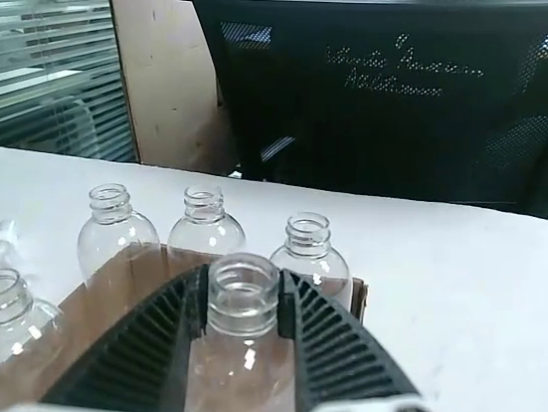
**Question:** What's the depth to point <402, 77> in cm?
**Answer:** ~59.1 centimeters

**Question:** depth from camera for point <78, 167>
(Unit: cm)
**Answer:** ~57.9 centimeters

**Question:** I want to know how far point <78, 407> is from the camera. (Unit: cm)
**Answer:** ~7.8 centimeters

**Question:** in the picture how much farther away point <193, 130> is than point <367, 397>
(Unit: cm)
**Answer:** ~159.5 centimeters

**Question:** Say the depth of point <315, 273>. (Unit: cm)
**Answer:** ~21.4 centimeters

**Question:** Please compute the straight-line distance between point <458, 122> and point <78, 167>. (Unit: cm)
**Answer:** ~50.6 centimeters

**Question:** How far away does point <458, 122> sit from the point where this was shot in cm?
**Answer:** ~61.0 centimeters

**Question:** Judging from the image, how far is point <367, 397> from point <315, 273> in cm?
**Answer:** ~13.0 centimeters

